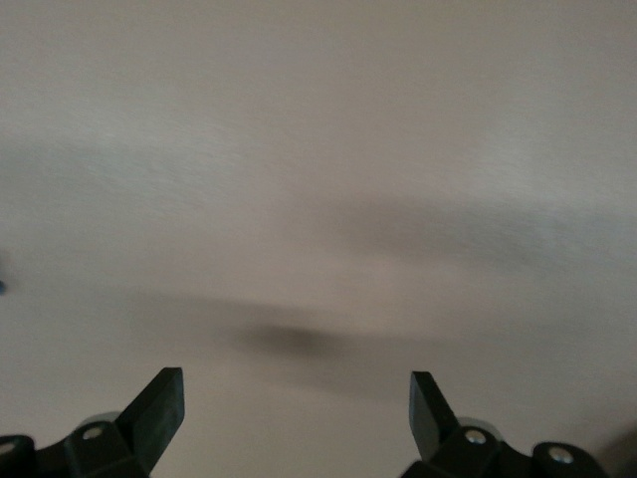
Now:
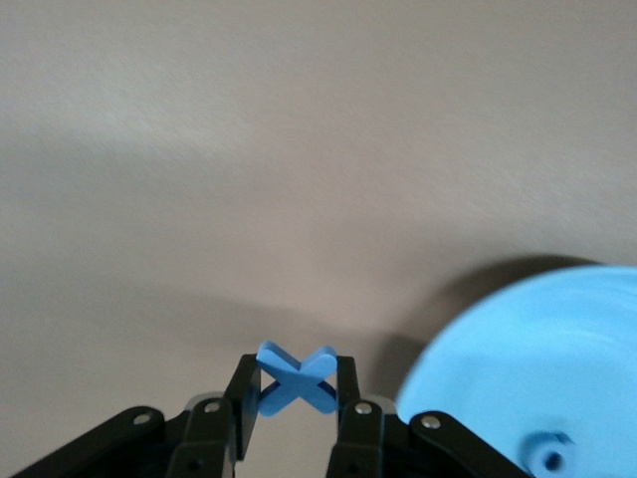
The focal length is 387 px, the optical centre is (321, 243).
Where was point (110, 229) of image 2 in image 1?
[280, 405]
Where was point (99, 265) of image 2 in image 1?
[269, 438]
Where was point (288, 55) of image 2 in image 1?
[442, 245]
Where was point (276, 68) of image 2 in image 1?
[431, 256]
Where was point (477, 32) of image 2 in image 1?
[610, 215]
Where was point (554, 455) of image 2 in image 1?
out of view
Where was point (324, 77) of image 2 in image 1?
[475, 261]
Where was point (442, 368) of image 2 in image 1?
out of view
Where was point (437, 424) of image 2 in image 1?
on the gripper
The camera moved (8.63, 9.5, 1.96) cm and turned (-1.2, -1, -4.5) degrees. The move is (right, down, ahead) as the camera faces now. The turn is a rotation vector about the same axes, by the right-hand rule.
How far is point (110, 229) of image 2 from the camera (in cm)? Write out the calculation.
In image 1: (280, 405)
Lens distortion: small
Without the rotation = (280, 405) rotated by (1.2, 1, 4.5) degrees = (275, 392)
Disparity in x = 275 - 110 = 165 px
Pixels from centre = 275 - 321 = -46 px
Depth = (focal length * move right - pixels from centre * move ahead) / disparity = (387 * 8.63 - (-46) * 1.96) / 165 = (3339.81 - (-90.16)) / 165 = 3429.97 / 165 = 20.8 cm
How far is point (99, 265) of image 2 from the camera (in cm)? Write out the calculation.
In image 1: (269, 438)
Lens distortion: small
Without the rotation = (269, 438) rotated by (1.2, 1, 4.5) degrees = (262, 423)
Disparity in x = 262 - 99 = 163 px
Pixels from centre = 262 - 321 = -59 px
Depth = (focal length * move right - pixels from centre * move ahead) / disparity = (387 * 8.63 - (-59) * 1.96) / 163 = (3339.81 - (-115.64)) / 163 = 3455.45 / 163 = 21.2 cm
